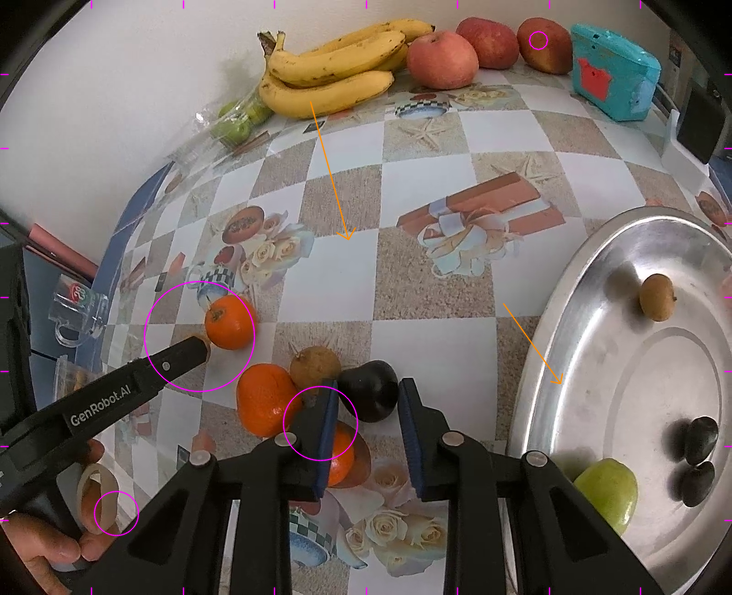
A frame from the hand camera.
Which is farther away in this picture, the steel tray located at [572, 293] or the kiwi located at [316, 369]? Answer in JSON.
{"answer": "kiwi"}

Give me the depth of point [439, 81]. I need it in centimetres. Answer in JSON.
{"answer_cm": 19.1}

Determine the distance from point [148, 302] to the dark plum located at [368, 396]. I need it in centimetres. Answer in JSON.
{"answer_cm": 30.1}

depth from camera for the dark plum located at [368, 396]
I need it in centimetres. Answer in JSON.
{"answer_cm": 11.9}

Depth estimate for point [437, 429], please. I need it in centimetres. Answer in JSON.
{"answer_cm": 8.6}

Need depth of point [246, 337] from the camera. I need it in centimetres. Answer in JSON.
{"answer_cm": 16.8}

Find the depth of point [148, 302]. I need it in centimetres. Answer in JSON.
{"answer_cm": 26.3}

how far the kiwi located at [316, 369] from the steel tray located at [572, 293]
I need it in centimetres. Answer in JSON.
{"answer_cm": 12.2}

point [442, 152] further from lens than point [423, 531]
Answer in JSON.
{"answer": true}

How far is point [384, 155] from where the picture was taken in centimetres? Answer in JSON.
{"answer_cm": 19.4}

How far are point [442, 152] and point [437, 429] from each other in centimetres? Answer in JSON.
{"answer_cm": 18.5}

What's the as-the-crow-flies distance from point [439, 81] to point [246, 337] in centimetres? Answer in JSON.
{"answer_cm": 27.8}

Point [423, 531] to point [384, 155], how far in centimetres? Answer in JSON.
{"answer_cm": 24.8}

